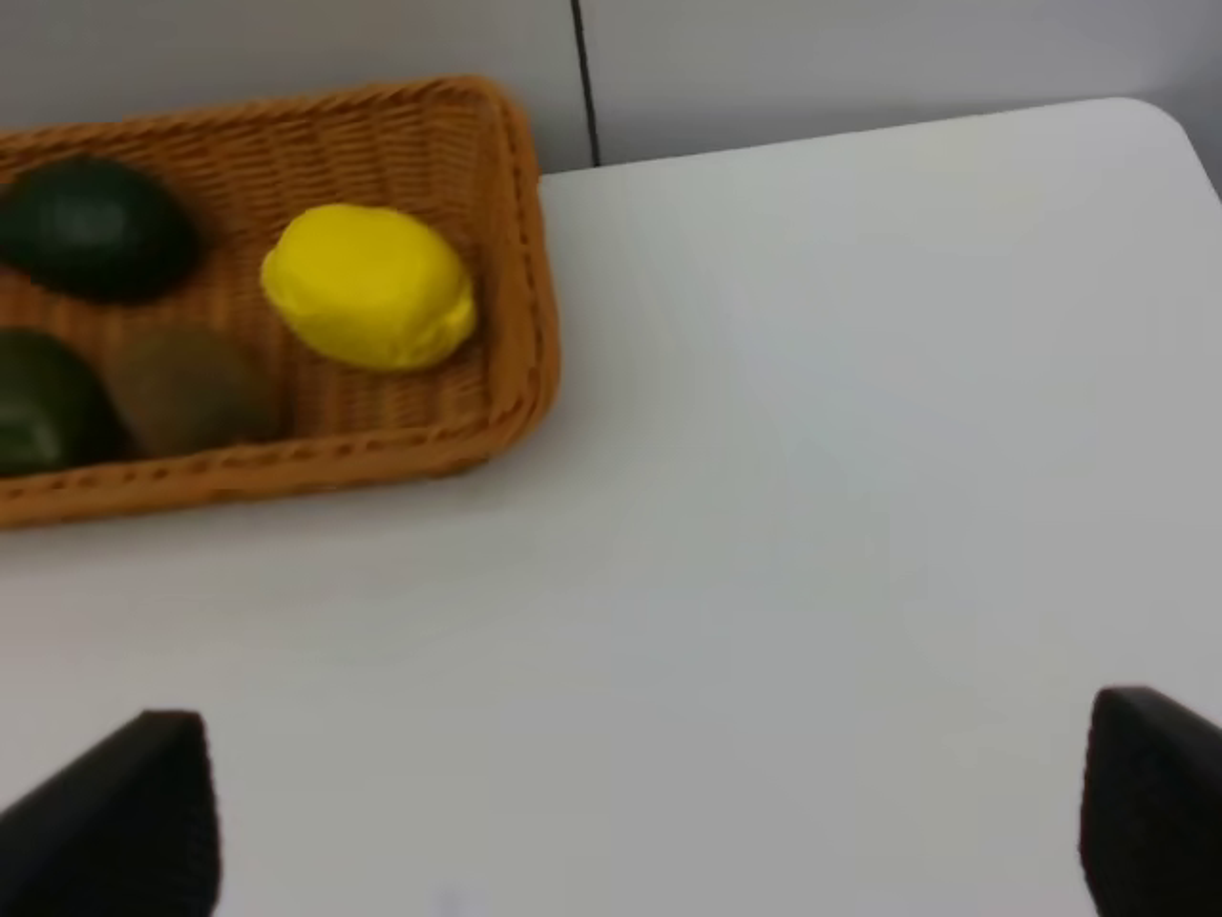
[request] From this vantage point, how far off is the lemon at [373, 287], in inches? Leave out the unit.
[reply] 17.4
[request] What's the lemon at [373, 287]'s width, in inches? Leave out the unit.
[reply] 3.2
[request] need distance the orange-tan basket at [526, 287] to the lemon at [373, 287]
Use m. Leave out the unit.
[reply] 0.058
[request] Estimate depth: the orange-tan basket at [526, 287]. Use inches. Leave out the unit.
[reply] 17.5
